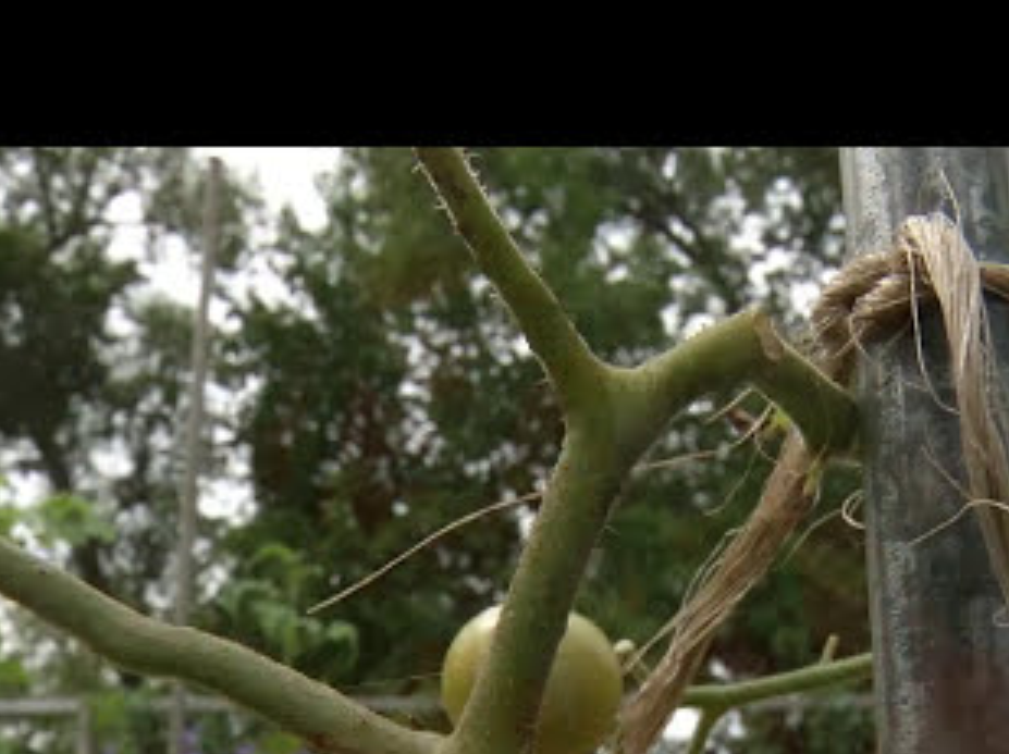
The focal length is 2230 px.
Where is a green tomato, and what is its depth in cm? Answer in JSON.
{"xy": [563, 693], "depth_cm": 40.1}
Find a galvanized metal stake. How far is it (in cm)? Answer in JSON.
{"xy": [961, 651], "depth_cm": 37.7}
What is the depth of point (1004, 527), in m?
0.38
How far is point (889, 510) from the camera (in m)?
0.40
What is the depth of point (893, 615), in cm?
38.5
